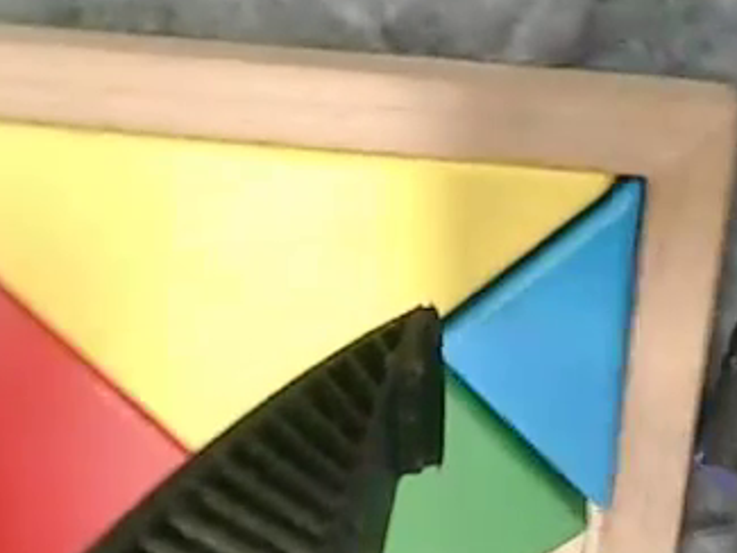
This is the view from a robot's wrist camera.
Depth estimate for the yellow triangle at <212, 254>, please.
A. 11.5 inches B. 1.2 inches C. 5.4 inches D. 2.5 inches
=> C.
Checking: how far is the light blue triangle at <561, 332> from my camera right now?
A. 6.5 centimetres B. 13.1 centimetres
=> B.
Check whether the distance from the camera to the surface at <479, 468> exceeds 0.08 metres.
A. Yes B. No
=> A.
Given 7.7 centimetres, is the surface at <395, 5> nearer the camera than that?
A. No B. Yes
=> A.
